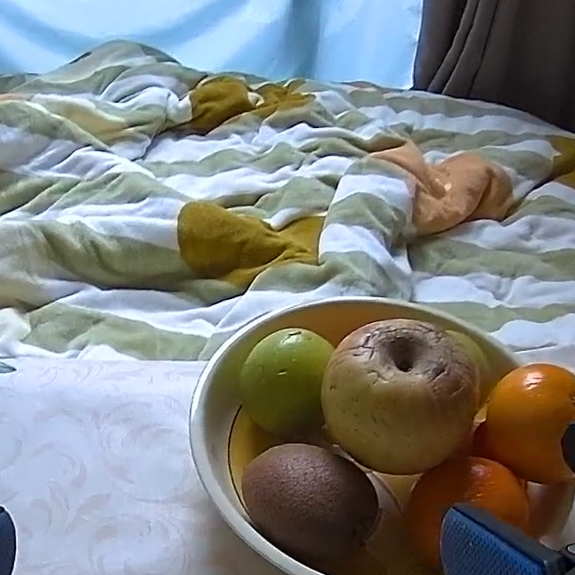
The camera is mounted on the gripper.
(1) On the horizontal interval spanning the centers of the green apple located at (283, 380) and the wrinkled yellow apple located at (396, 392), which end, left or right, is the wrinkled yellow apple located at (396, 392) at?
Solution: Right
(2) If I poke the wrinkled yellow apple located at (396, 392) on its right side, will it slide toward the centre of the photo?
Solution: Yes
